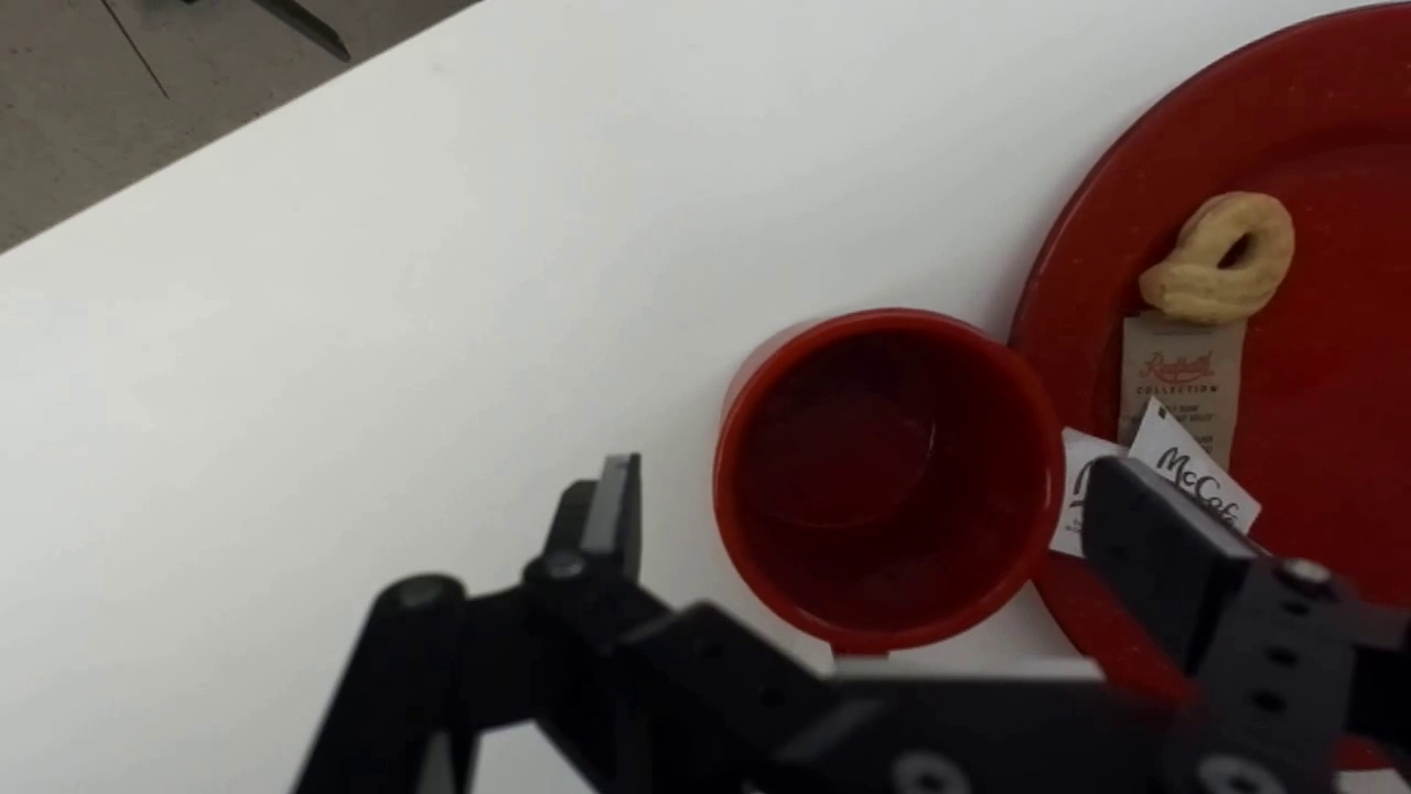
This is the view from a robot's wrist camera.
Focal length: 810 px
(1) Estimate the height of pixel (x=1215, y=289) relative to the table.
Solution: 2.3 cm.
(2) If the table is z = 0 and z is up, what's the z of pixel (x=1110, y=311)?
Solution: 1.6 cm.
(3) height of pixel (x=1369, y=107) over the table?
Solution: 1.7 cm.
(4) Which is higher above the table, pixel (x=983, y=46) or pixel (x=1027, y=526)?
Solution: Pixel (x=1027, y=526).
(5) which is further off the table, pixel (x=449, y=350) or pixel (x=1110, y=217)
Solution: Pixel (x=1110, y=217).
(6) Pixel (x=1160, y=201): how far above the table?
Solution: 1.9 cm.
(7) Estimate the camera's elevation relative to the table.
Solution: 28.9 cm.
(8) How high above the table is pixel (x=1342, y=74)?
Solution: 2.0 cm.
